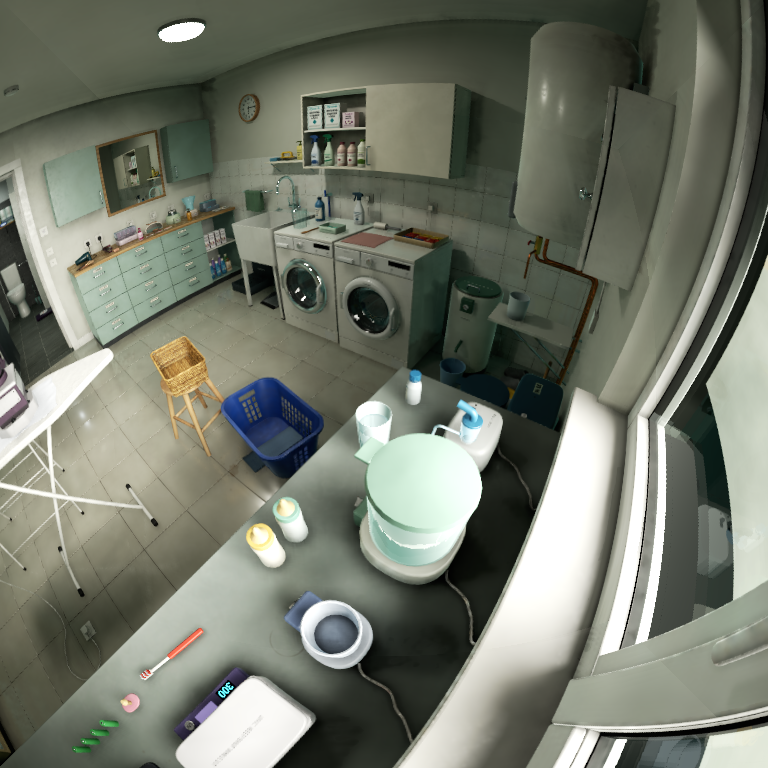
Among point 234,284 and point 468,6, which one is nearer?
point 468,6

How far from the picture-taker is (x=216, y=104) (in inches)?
101.84

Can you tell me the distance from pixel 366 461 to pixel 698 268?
2.267 feet

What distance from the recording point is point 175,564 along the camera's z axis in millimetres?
1320

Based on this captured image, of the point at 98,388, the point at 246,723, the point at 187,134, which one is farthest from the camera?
the point at 187,134

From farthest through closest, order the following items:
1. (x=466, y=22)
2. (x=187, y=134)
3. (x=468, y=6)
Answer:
(x=187, y=134), (x=466, y=22), (x=468, y=6)

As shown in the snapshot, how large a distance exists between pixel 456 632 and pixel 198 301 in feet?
12.465

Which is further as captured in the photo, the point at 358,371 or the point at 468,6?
the point at 358,371

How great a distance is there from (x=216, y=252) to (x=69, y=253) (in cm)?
192.7

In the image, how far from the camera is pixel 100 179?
208.9cm

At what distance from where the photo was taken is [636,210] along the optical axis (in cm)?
54.6

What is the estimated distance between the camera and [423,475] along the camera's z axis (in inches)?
20.21

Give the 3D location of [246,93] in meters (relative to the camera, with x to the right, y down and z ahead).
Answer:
(-1.341, -2.832, 2.353)

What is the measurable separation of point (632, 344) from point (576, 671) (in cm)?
59.1

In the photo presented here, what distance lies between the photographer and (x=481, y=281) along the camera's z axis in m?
2.187

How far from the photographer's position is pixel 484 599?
0.573 meters

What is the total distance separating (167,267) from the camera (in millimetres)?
2924

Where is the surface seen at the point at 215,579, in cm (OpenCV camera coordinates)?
(-34.8, 40.4, 57.9)

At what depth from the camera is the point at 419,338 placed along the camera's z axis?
2.389 m

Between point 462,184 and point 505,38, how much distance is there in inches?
42.93

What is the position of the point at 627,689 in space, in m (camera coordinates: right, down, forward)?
(0.210, 0.264, 0.161)

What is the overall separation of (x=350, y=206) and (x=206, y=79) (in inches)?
98.84

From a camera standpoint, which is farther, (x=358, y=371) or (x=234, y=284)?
(x=234, y=284)
